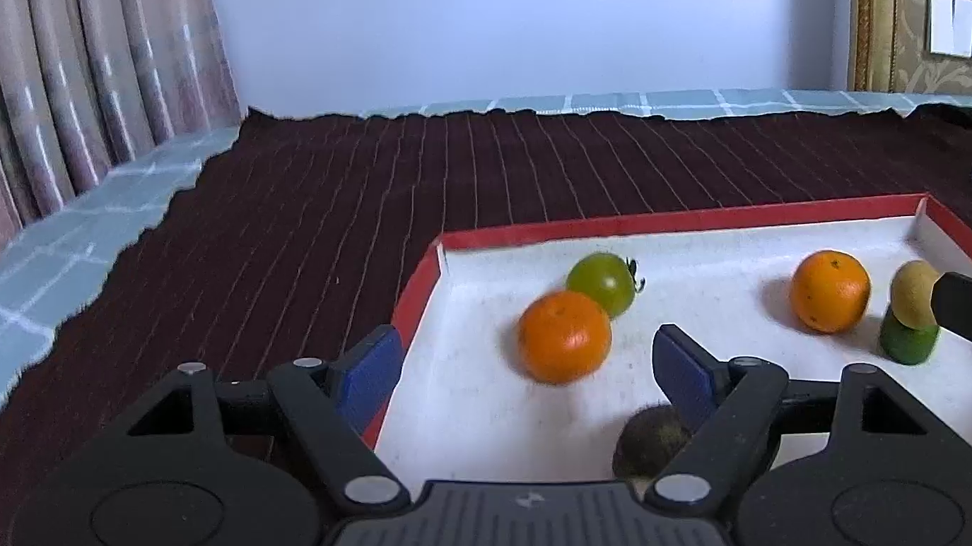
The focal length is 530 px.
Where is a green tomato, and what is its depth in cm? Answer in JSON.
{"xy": [603, 283], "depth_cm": 25.4}
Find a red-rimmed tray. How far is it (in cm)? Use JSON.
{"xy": [676, 225], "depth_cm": 28.9}
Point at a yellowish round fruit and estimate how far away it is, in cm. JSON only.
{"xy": [916, 283], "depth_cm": 18.4}
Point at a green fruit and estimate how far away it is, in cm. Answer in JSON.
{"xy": [909, 345], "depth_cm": 19.4}
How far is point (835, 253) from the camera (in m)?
0.23
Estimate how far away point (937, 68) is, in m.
0.61
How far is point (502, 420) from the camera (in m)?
0.22
